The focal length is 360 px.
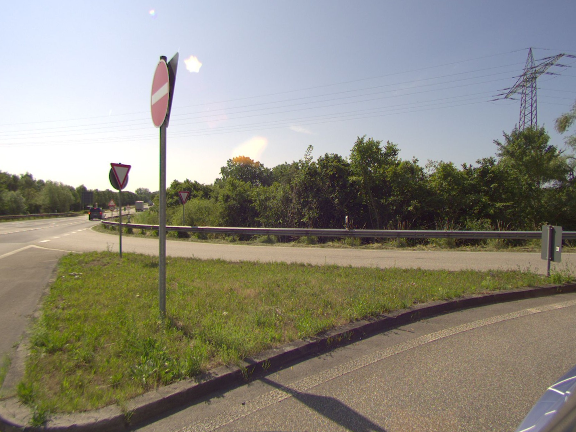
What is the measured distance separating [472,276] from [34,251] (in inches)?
552

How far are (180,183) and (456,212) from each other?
4253 centimetres

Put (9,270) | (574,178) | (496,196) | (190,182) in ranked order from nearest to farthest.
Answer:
(9,270), (496,196), (574,178), (190,182)

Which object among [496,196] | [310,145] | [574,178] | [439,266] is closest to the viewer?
[439,266]

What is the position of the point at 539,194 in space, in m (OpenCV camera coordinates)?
(18.12, -1.47, 26.64)

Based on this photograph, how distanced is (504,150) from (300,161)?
15.7 metres

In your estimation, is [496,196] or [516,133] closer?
[496,196]

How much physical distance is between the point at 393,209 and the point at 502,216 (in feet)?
22.0

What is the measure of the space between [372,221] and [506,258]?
44.5 feet

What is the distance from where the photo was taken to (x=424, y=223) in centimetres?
2572

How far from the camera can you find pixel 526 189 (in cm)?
2549

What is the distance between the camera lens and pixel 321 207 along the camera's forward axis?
25.1 m

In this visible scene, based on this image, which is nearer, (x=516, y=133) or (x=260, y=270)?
(x=260, y=270)

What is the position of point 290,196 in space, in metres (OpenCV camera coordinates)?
(0.18, -1.30, 25.17)

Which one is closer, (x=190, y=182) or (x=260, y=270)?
(x=260, y=270)

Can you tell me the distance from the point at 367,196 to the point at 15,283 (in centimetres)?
1895

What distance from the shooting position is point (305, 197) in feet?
82.9

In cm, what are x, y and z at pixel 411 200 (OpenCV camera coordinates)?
(783, -93, 2308)

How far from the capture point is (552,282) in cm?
728

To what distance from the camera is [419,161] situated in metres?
21.9

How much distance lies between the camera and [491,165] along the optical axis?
2463 cm

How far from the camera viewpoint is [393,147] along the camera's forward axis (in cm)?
2141

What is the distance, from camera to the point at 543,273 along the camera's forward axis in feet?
27.5
